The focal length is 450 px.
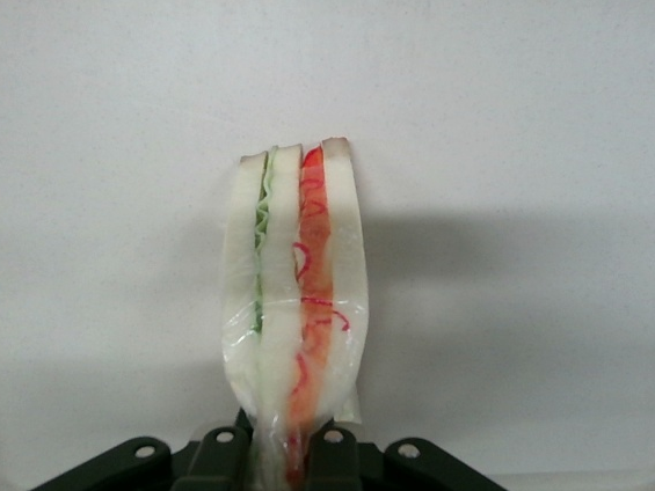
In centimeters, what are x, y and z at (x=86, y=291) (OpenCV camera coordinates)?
(-11.3, 2.2, 20.9)

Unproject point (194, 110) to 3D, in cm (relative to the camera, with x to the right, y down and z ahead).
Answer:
(-5.7, -5.7, 19.3)

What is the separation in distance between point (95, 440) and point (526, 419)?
22.2cm

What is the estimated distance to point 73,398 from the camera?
8.71 inches

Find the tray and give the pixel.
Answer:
(532, 149)

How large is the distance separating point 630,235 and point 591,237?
0.018m

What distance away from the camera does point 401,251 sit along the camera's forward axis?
0.207 metres

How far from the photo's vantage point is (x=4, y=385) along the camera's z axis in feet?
0.718

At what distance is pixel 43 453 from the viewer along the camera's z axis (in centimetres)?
22.7

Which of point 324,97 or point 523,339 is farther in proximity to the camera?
point 523,339

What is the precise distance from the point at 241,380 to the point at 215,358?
0.321ft

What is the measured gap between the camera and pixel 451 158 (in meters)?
0.199

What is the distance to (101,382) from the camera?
22.0 centimetres

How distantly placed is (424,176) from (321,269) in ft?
0.272

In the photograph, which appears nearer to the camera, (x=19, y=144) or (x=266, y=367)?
(x=266, y=367)

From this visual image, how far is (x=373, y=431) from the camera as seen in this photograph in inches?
8.95

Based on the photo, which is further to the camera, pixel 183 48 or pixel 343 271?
pixel 183 48

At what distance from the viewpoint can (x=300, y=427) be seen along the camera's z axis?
0.387 ft
